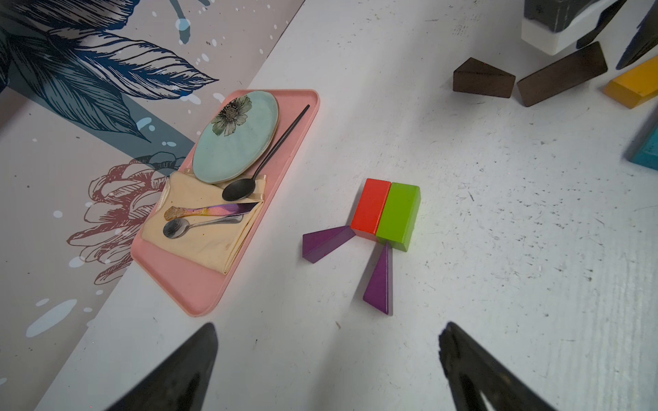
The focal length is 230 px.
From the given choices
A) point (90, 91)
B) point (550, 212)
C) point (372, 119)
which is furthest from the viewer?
point (90, 91)

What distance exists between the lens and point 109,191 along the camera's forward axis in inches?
16.36

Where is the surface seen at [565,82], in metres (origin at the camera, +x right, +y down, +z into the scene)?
(0.247, -0.115, 0.240)

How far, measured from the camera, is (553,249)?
19.9 cm

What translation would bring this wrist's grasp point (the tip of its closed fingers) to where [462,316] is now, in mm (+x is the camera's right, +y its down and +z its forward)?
(120, 46, 110)

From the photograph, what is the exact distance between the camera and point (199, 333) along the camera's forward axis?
85 mm

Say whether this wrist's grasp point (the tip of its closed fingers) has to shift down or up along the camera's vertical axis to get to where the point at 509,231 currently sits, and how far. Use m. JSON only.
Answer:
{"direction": "up", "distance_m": 0.024}

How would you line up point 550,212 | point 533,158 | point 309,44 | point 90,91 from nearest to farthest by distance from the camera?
point 550,212, point 533,158, point 90,91, point 309,44

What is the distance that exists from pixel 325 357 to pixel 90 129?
489 mm

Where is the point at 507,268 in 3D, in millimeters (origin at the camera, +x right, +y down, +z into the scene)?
(161, 57, 207)

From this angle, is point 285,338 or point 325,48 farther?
point 325,48

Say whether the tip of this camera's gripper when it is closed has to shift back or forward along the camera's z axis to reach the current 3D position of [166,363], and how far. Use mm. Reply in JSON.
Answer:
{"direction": "back", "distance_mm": 24}

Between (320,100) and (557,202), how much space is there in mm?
344

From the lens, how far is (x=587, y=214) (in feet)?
0.655

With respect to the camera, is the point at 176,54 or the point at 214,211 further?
the point at 176,54

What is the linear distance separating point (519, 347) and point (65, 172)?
0.619m

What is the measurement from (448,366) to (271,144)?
382 mm

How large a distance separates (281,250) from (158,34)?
17.38 inches

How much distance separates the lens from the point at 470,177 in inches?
9.94

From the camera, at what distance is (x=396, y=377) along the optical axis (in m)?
0.206

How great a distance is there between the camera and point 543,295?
19.0 cm

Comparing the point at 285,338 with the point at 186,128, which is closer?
the point at 285,338

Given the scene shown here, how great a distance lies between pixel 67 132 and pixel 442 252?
0.559 metres

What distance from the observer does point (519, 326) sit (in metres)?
0.188

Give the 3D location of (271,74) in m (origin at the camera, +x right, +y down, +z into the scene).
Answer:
(-0.126, -0.267, 0.521)

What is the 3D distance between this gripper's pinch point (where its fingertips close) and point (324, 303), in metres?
0.175

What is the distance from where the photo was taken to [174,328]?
331 millimetres
